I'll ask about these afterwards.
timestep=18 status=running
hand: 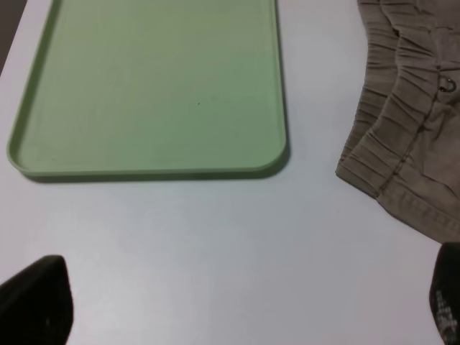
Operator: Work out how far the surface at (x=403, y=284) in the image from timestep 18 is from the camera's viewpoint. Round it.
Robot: About 36 centimetres.
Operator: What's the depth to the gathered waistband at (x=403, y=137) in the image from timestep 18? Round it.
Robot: 40 centimetres.
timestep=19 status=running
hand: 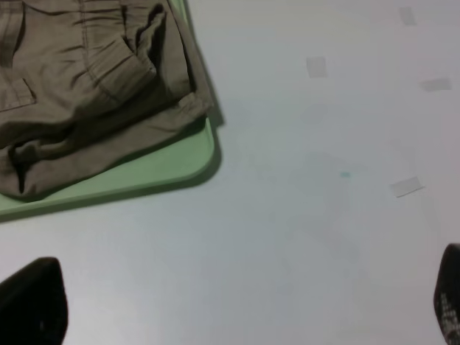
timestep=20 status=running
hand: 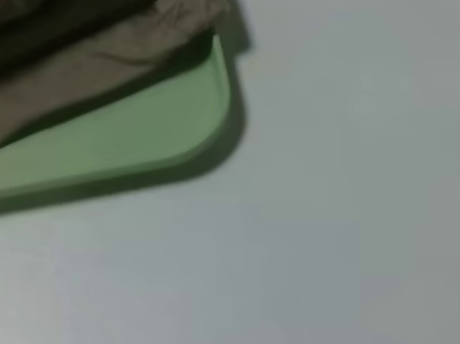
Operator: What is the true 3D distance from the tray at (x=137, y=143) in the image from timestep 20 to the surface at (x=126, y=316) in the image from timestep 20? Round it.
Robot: Best guess: 8 centimetres.
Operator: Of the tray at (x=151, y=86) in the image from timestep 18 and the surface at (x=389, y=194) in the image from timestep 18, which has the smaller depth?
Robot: That's the surface at (x=389, y=194) in the image from timestep 18.
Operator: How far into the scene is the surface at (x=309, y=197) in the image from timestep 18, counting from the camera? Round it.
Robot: Roughly 40 centimetres from the viewpoint.
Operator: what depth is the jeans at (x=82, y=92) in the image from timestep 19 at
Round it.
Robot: 40 centimetres, roughly.
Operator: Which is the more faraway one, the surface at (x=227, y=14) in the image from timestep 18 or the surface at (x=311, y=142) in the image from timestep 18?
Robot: It's the surface at (x=227, y=14) in the image from timestep 18.
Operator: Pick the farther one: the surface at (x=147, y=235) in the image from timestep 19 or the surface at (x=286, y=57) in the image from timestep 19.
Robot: That's the surface at (x=286, y=57) in the image from timestep 19.
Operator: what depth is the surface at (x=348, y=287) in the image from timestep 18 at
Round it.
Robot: I'd estimate 36 centimetres.
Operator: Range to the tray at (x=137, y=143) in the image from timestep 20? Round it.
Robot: Maybe 41 centimetres.
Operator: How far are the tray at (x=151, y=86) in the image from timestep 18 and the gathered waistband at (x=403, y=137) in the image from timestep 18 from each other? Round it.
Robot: ~26 centimetres
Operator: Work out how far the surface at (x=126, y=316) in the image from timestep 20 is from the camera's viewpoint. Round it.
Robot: Maybe 38 centimetres.
